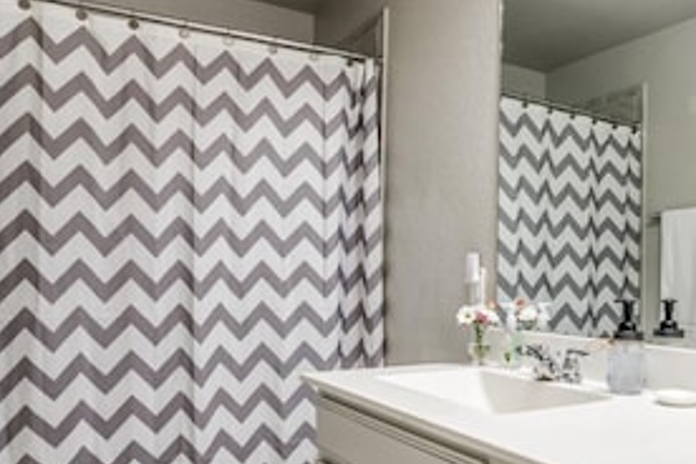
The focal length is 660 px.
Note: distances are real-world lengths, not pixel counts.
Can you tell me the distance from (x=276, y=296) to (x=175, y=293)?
32 cm

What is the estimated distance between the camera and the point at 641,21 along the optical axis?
1.48 meters

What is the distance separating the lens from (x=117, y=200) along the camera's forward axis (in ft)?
7.70

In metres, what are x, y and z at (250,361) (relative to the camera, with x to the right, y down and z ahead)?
(-0.31, 0.46, 2.42)

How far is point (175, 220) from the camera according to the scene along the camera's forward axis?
2.39 meters

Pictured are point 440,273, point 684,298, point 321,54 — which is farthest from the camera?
point 321,54

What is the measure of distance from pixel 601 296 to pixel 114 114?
166 centimetres

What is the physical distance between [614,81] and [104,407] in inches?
71.9

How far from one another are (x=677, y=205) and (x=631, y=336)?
32 centimetres

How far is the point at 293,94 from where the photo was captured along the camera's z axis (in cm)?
254

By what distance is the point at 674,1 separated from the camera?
1.40 m

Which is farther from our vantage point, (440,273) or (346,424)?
(440,273)

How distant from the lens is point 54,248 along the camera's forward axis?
89.4 inches

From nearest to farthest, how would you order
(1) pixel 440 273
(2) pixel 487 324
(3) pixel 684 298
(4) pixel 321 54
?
(3) pixel 684 298 < (2) pixel 487 324 < (1) pixel 440 273 < (4) pixel 321 54

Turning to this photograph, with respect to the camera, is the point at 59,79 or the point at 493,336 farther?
the point at 59,79

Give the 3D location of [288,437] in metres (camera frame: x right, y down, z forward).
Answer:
(-0.19, 0.74, 2.43)

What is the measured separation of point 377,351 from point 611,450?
167 cm

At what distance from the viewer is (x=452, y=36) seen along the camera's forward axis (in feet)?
7.12

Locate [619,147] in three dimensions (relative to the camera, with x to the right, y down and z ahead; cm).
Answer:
(67, -21, 155)

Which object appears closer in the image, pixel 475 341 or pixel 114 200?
pixel 475 341

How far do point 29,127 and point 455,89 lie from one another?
1.29 meters

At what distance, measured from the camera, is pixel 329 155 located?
8.46ft

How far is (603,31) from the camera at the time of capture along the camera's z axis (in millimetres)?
1602
